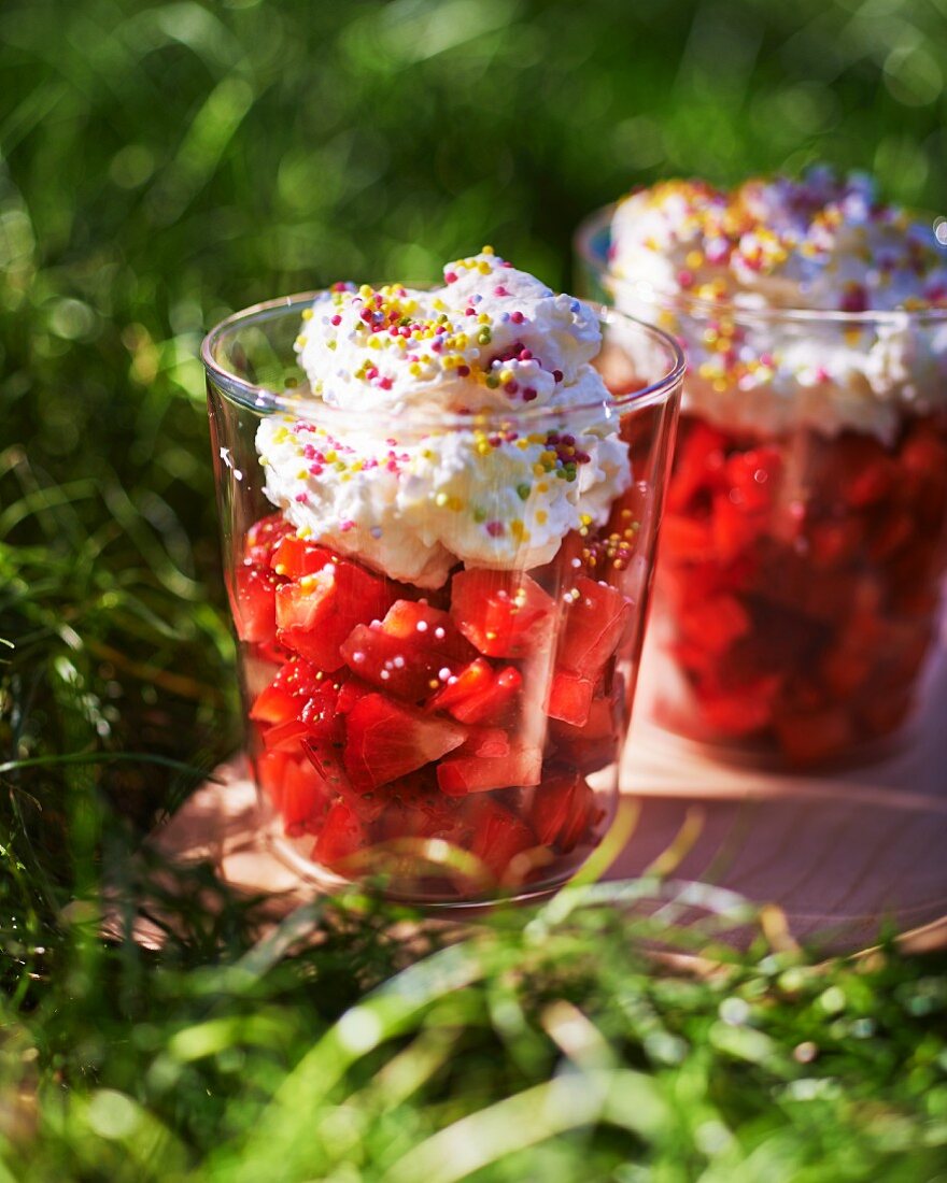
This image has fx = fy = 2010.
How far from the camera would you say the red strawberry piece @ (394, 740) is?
About 0.340 metres.
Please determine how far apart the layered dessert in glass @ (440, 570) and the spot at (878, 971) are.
About 0.102 metres.
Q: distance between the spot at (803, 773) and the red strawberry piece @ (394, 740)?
About 0.118 metres.
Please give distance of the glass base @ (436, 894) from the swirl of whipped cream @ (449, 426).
About 0.090 metres.
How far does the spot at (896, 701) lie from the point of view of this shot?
About 0.431 metres.
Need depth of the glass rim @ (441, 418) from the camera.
About 0.323 metres.
